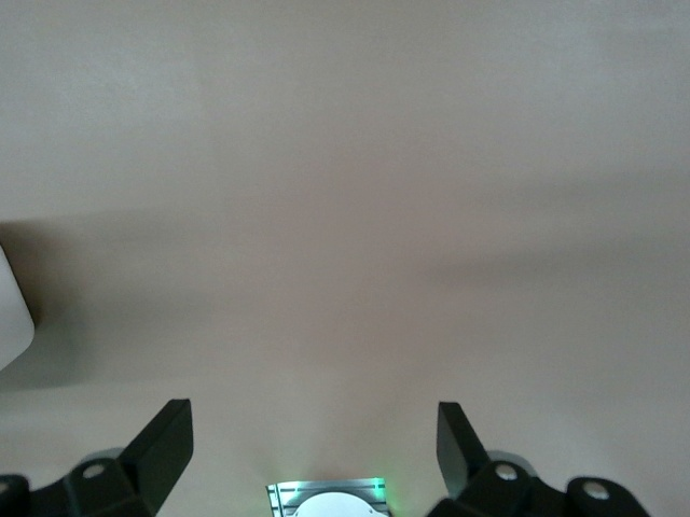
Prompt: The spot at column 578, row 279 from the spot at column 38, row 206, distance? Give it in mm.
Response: 722 mm

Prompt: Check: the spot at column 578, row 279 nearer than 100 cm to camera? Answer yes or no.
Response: yes

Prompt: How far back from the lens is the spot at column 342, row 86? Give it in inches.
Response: 19.0 in

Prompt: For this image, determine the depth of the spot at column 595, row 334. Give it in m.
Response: 0.583 m

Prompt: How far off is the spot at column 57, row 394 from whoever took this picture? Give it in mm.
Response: 644 mm

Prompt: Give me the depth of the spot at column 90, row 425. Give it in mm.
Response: 663 mm

